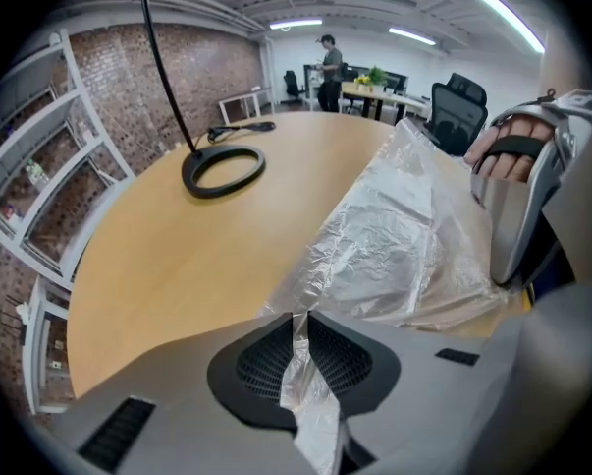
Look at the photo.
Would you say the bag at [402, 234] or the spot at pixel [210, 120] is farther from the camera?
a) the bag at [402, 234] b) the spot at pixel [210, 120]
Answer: b
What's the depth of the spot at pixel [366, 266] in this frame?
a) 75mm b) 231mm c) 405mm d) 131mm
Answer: d
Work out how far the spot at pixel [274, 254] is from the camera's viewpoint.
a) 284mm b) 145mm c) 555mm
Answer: b
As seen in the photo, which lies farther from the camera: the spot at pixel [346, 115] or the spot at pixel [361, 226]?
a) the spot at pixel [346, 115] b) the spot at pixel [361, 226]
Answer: a
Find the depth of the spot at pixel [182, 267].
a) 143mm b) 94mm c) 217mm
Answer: a
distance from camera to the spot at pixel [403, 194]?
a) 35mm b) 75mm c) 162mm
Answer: c
